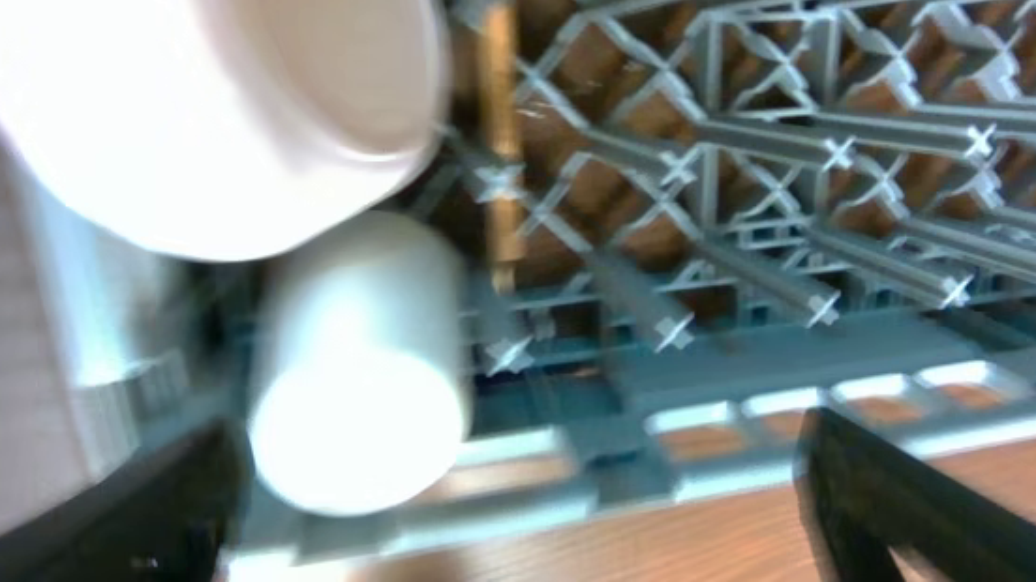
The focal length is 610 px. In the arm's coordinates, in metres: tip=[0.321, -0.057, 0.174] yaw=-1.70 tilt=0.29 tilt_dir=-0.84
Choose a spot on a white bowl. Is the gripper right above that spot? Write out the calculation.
White bowl: at (198, 49)
Going straight down, the gripper lands at: (444, 263)
Gap right in the picture ~ -0.052 m
Gap up in the picture ~ 0.066 m
Picture right, in the arm's axes = (cos(yaw), sin(yaw)) = (cos(-1.70), sin(-1.70)) = (-0.129, -0.992)
Picture up, in the arm's axes = (-sin(yaw), cos(yaw)) = (0.992, -0.129)
Move = gap right * picture right + gap up * picture up = -0.052 * (-0.129, -0.992) + 0.066 * (0.992, -0.129) = (0.072, 0.043) m
New position = tip + move = (0.321, -0.057) + (0.072, 0.043) = (0.393, -0.014) m
Length of the move = sqrt(0.072**2 + 0.043**2) = 0.084 m
Lined up (within 0.02 m)? 0.084 >= 0.02, so no
